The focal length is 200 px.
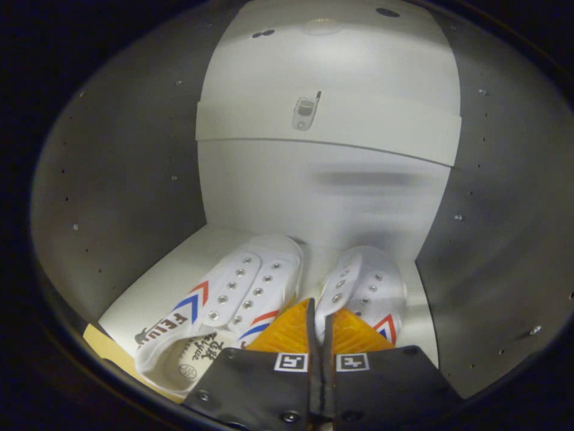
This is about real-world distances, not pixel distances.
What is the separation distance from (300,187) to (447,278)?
0.21 metres

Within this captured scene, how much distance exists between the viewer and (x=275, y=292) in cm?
15.4

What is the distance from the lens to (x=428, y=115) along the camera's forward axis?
0.14 metres

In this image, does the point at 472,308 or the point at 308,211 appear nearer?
the point at 472,308

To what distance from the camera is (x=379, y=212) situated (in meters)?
0.22

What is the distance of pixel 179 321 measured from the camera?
12.0cm

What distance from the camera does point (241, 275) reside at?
17.5cm

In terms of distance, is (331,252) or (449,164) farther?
(331,252)

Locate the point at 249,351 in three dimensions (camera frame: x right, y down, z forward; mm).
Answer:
(-20, 68, 66)

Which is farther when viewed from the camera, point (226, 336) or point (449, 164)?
point (449, 164)

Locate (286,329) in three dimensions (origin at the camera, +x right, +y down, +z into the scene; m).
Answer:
(-0.004, 0.074, 0.095)

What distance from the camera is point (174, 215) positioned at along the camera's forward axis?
0.826ft

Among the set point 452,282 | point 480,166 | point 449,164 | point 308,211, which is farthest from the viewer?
point 308,211

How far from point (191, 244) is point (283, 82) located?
11.00 inches

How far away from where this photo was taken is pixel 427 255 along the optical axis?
7.69 inches

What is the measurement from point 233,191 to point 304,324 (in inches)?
8.99

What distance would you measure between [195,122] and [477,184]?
357 millimetres

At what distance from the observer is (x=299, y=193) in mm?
246

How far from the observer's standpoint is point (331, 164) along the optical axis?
0.21 m

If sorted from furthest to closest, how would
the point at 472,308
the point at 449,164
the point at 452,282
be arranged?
the point at 449,164, the point at 452,282, the point at 472,308

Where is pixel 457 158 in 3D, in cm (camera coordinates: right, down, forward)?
(18.2, -7.7, 14.6)

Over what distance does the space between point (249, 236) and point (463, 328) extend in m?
0.29

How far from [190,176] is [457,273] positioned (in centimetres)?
35.9
